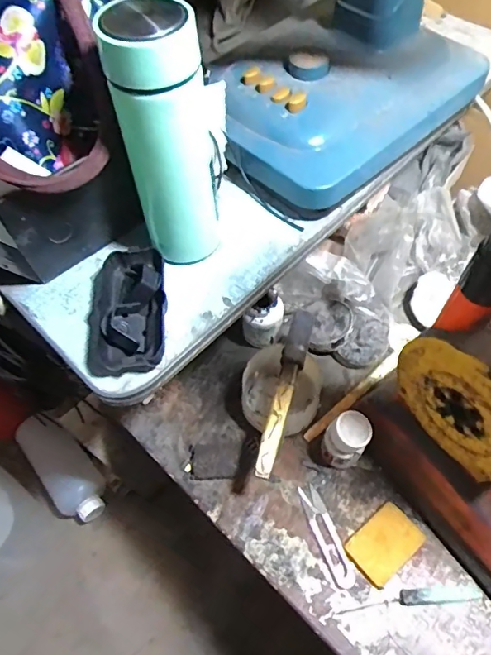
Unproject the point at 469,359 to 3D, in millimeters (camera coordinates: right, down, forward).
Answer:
(161, 23, 331)

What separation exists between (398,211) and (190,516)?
25.56 inches

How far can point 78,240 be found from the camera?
404 millimetres

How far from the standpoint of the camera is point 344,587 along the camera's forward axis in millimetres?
454

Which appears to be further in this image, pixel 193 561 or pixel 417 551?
pixel 193 561

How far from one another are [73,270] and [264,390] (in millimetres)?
261

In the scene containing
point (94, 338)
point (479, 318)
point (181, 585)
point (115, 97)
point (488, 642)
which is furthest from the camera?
point (181, 585)

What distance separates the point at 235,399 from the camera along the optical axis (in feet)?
1.821

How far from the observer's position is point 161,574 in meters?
0.828

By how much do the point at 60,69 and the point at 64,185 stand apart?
0.084 m

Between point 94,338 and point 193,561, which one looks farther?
point 193,561

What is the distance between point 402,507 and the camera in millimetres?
492

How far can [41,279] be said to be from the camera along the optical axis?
1.352ft

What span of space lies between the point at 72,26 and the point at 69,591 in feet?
2.759

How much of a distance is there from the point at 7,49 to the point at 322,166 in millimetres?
262

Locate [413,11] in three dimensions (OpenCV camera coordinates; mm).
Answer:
(167, -313, 458)

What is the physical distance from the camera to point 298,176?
424 millimetres

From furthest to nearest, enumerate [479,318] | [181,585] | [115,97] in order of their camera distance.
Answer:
[181,585], [479,318], [115,97]

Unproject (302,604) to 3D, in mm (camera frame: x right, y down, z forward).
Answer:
(55, 269, 450)

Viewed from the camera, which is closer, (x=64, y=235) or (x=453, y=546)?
(x=64, y=235)

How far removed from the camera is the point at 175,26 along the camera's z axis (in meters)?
0.273

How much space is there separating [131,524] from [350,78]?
817 mm

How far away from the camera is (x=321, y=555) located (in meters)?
0.470
